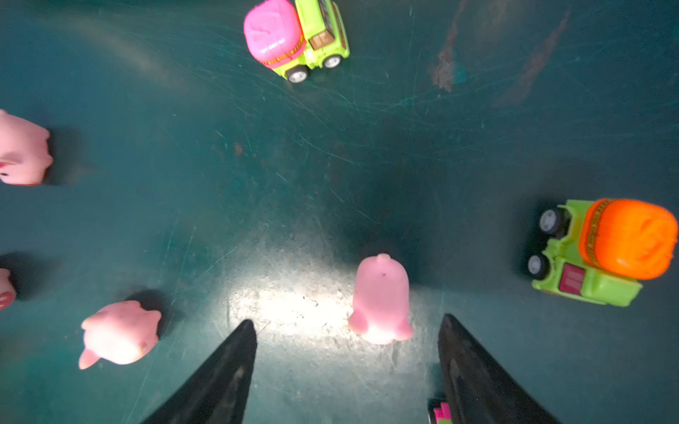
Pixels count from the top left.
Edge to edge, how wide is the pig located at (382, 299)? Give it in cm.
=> 3.0 centimeters
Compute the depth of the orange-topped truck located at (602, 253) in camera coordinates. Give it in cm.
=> 10.1 centimeters
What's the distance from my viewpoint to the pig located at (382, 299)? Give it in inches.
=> 4.7 inches
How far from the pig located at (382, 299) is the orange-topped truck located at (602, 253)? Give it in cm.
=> 9.5 centimeters
